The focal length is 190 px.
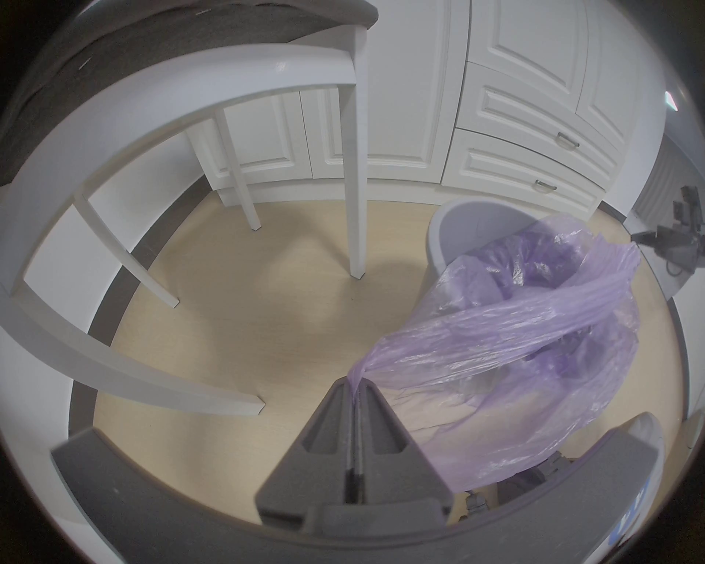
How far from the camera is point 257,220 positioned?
1.742 ft

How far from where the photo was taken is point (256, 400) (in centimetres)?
26.0

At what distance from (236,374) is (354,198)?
0.373 metres

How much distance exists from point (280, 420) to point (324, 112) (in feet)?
2.238

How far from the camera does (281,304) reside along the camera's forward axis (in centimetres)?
39.2

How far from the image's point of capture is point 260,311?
38.2 cm

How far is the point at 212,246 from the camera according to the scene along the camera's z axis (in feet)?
1.695

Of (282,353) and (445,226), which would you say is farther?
(282,353)

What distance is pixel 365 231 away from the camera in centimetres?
33.0

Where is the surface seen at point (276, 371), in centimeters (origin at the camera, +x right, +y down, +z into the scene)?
(-13.6, 16.0, 31.0)

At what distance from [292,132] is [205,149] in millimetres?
314

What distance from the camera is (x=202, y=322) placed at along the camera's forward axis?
1.205 ft

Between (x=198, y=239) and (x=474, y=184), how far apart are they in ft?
3.088

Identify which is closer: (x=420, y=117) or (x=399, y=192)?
(x=420, y=117)

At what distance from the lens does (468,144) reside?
1.329ft

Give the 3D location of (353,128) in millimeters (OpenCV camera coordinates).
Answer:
(2, -181, 185)

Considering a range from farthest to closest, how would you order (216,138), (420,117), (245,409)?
1. (216,138)
2. (420,117)
3. (245,409)

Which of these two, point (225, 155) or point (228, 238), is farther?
point (228, 238)

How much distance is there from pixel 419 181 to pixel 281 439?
2.341 ft

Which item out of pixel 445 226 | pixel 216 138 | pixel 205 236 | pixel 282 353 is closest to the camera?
pixel 445 226

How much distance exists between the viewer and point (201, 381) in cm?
29.1

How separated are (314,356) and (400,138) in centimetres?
56.9

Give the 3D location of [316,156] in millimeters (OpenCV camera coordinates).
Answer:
(-104, -369, 491)
